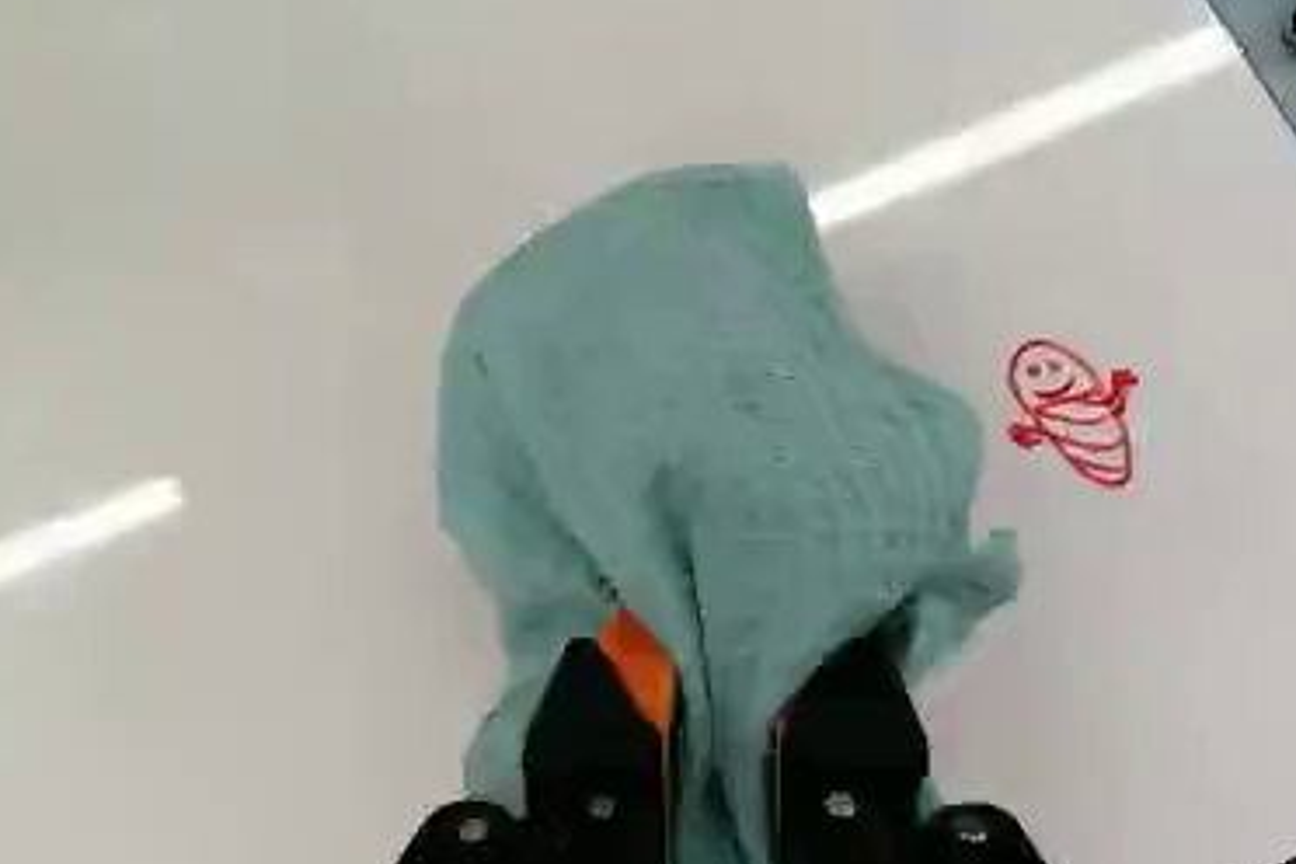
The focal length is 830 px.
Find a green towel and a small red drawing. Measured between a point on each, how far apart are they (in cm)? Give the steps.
Green towel: pixel (677, 444), depth ≈ 13.4 cm
Small red drawing: pixel (1074, 409), depth ≈ 29.7 cm
Offset across the image ≈ 13.7 cm
Depth offset = 29.7 − 13.4 = 16.3 cm
Distance = √(offset across the image² + depth offset²) = √(13.7² + 16.3²) = 21.3 cm
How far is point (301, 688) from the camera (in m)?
0.291
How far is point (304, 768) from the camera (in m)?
0.286
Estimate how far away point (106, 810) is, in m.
0.285
